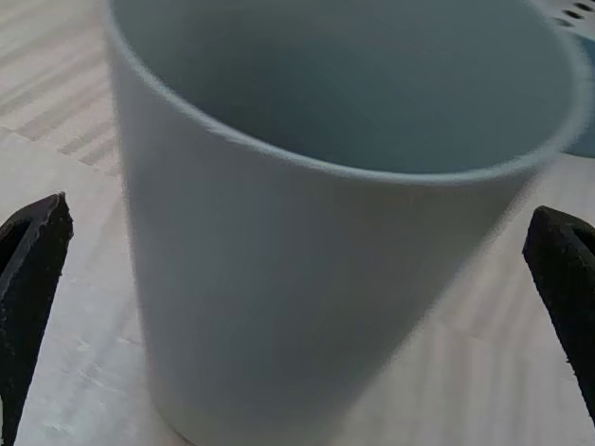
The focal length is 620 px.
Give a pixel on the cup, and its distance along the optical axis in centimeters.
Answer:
(290,272), 10.1 centimeters

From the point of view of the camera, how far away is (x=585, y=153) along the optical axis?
0.971 ft

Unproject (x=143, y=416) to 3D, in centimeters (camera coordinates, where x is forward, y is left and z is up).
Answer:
(16.9, 4.3, -5.4)

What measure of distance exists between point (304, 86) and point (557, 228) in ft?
0.220

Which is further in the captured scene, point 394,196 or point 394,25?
point 394,25

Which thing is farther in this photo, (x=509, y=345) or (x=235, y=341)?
(x=509, y=345)

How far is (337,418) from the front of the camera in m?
0.163

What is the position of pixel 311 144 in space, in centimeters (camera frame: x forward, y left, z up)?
(16.1, -0.3, 2.0)

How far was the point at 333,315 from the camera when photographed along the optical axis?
11.1 cm

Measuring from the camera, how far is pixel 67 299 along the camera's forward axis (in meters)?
0.190

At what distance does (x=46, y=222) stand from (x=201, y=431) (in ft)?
0.232

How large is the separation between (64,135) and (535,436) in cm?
19.9

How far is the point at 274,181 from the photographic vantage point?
3.50 inches

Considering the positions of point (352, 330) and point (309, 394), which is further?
point (309, 394)

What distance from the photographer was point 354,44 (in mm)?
146

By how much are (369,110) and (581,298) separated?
0.065m

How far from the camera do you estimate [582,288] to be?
0.113 metres

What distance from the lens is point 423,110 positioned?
143mm
